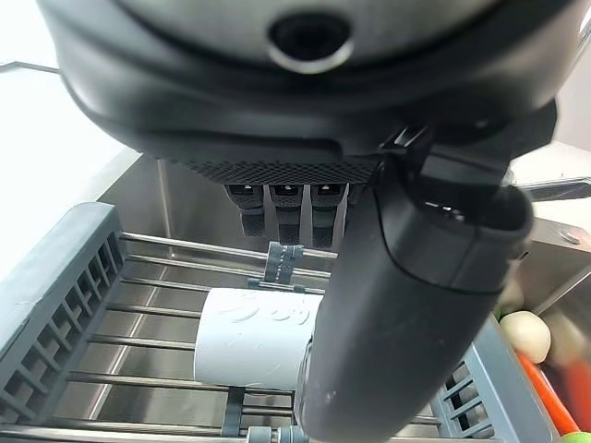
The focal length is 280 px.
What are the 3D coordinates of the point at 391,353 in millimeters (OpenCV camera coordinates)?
(19, 28, 66)

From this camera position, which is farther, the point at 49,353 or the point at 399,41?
the point at 49,353

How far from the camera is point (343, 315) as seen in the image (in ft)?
0.229

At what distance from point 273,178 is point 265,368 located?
140mm

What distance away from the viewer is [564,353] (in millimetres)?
407

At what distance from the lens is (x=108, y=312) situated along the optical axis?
0.236 m

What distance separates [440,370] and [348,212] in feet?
0.254

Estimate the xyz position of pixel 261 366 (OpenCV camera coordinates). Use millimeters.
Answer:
(-30, 85, 178)

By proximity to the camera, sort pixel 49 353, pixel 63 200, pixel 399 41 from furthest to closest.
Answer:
pixel 63 200
pixel 49 353
pixel 399 41

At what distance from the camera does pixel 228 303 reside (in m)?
0.185

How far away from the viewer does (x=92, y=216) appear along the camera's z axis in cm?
21.4

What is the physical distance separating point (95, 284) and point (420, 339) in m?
0.242

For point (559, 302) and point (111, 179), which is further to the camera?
point (559, 302)

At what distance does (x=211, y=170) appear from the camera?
0.256 ft

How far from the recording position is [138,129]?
53mm

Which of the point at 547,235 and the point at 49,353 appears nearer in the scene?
the point at 49,353

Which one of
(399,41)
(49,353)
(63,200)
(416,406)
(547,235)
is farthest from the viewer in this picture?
(547,235)

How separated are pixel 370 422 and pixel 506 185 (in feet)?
0.230

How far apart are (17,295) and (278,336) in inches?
6.00

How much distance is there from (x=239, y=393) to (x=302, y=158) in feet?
0.601

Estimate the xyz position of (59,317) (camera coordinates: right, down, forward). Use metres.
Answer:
(-0.162, 0.055, 0.181)

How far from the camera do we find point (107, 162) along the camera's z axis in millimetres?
264

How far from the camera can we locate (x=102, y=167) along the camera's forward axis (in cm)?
25.8
